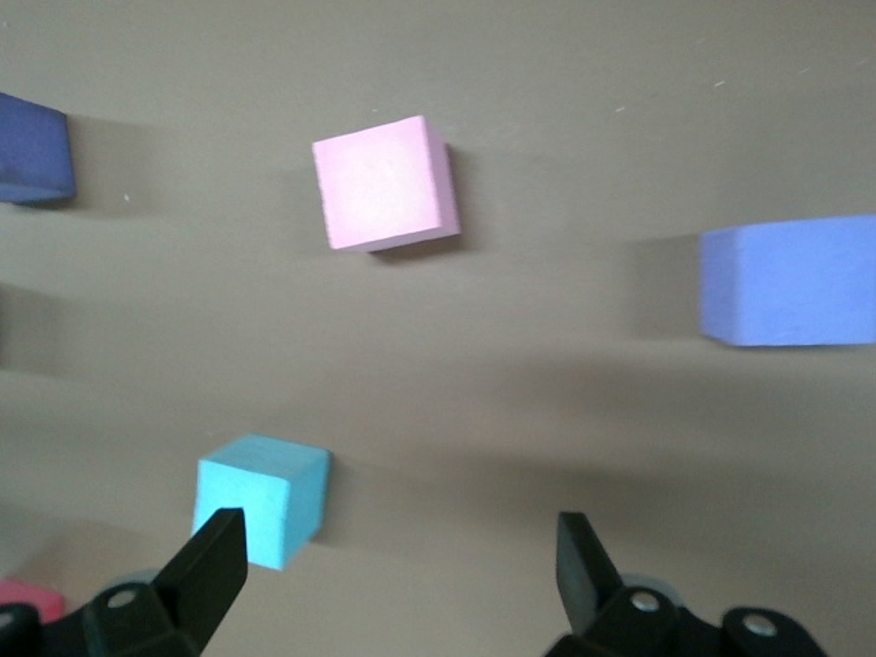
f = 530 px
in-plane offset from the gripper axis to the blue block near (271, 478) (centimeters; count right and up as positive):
-9.1, -4.8
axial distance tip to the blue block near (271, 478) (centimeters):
15.3
